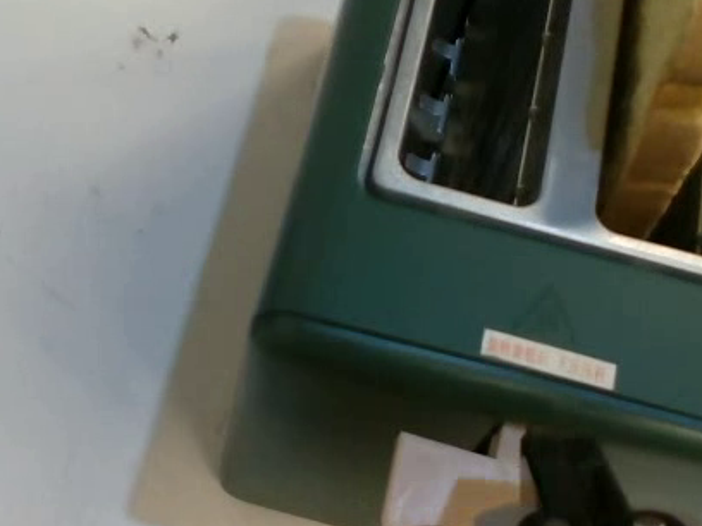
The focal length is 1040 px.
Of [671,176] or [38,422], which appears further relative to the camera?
[38,422]

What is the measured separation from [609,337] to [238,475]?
0.144m

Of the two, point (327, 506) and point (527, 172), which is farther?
point (327, 506)

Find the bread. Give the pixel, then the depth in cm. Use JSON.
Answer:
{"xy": [694, 57], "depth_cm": 22.6}

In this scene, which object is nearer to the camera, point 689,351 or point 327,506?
point 689,351

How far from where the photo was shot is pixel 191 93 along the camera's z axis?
430mm

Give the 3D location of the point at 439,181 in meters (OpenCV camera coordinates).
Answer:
(0.029, -0.027, 0.341)

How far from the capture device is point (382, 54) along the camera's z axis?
0.257 meters

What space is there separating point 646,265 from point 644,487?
0.175 ft

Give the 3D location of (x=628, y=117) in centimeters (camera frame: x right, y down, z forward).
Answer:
(6.8, -3.5, 25.5)

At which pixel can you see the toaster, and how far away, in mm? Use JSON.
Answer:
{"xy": [548, 282], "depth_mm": 233}

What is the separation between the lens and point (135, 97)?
16.76 inches

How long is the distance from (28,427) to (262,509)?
85mm

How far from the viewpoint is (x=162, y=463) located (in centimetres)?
36.0

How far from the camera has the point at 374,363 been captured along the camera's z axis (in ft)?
0.730

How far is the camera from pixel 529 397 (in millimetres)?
222

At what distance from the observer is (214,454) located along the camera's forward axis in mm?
364

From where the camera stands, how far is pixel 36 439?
0.359 meters

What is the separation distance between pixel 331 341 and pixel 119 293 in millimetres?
184
